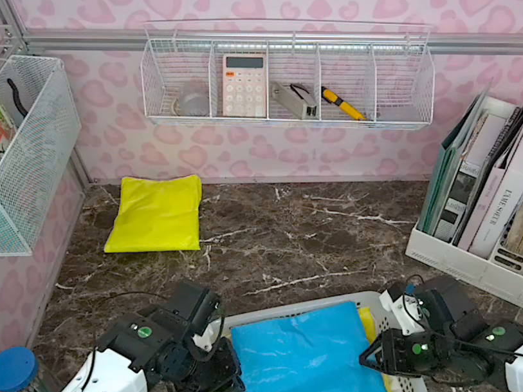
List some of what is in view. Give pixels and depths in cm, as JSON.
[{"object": "white desktop file organizer", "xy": [517, 198], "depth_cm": 90.7}, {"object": "pink white calculator", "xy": [244, 73], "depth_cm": 96.6}, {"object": "grey stapler", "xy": [302, 103], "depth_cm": 90.8}, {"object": "green file folder", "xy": [450, 153], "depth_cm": 85.7}, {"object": "yellow black utility knife", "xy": [329, 94], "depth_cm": 101.4}]
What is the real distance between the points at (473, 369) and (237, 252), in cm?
61.5
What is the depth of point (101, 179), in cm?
126.3
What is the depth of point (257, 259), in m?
1.078
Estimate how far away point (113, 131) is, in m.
1.166
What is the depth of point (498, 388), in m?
0.599
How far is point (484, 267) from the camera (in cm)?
96.7
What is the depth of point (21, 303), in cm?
101.0
